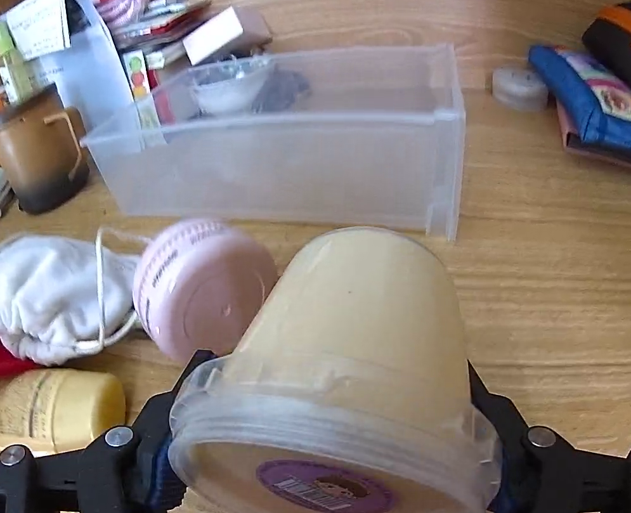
How much distance lies between the pink round jar at column 201, row 284 and the white drawstring pouch at column 49, row 297, point to point? No need to be exact.
Answer: 8 cm
what depth is the pink round jar at column 201, row 284 at
No need to be exact.
Answer: 14 cm
Is the blue pouch at column 613, row 106 nearer the camera than the cream plastic cup at column 353, row 347, or is it the reverse?
Answer: the cream plastic cup
